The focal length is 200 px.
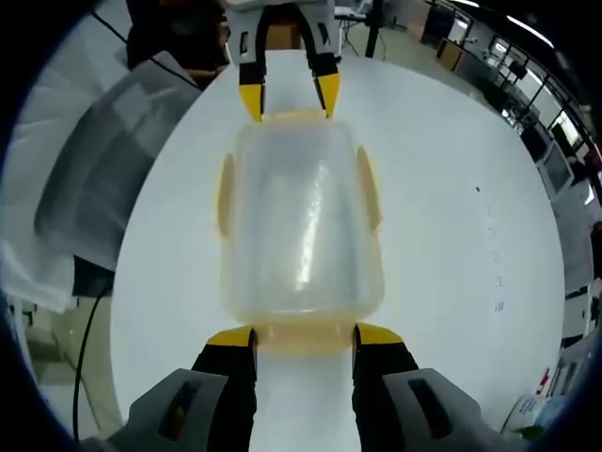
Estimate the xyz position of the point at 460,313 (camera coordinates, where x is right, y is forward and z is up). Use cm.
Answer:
(20.7, 18.9, -10.8)

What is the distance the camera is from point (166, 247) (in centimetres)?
21.6

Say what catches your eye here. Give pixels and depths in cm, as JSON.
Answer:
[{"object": "yellow latch", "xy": [302, 336], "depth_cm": 11.4}]

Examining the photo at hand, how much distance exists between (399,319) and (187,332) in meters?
0.243

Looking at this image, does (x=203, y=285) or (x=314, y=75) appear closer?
(x=314, y=75)

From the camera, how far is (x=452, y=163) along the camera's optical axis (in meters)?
0.276

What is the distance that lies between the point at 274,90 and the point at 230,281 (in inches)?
14.42

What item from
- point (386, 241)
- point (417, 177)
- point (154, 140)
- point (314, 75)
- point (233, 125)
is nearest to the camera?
point (314, 75)

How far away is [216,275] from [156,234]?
116mm

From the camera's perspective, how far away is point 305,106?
307 mm

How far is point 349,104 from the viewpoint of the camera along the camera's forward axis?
315 millimetres

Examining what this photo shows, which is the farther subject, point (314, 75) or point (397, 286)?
point (397, 286)

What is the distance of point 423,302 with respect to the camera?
196 mm

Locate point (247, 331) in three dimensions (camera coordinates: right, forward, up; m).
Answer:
(-0.031, 0.096, -0.055)

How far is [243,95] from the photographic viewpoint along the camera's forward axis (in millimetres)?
146

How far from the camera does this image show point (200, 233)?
8.80 inches

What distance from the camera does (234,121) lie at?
0.294m

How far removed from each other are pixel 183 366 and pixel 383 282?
0.256 meters
